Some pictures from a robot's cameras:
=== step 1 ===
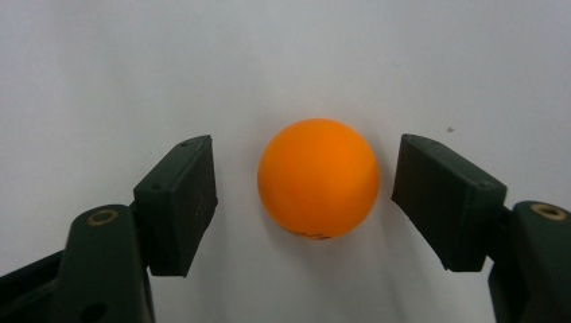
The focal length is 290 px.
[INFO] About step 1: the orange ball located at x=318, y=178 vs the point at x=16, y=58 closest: The orange ball located at x=318, y=178.
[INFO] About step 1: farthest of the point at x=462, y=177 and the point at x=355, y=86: The point at x=355, y=86.
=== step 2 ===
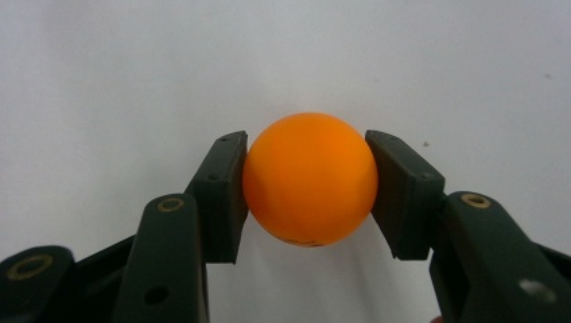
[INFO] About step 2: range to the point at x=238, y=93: 13 cm.
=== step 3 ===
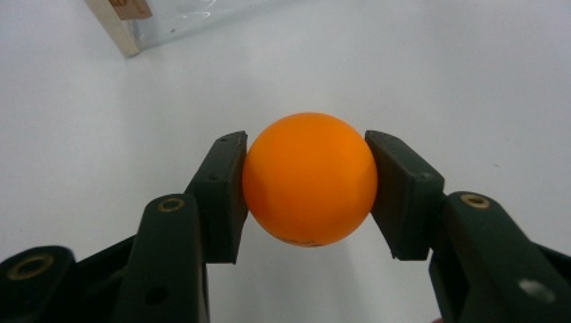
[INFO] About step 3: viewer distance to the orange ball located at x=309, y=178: 8 cm.
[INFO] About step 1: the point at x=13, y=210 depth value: 13 cm.
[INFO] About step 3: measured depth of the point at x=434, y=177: 8 cm.
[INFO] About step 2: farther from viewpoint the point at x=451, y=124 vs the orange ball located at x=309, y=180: The point at x=451, y=124.
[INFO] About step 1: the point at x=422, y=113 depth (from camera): 12 cm.
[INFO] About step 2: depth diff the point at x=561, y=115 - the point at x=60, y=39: -2 cm.
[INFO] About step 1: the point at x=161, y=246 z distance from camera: 7 cm.
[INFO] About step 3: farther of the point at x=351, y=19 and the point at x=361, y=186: The point at x=351, y=19.
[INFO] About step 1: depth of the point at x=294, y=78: 12 cm.
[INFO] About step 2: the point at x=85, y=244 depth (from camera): 13 cm.
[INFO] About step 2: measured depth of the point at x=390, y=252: 12 cm.
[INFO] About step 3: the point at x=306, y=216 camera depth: 8 cm.
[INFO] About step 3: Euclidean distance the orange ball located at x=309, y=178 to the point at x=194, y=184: 3 cm.
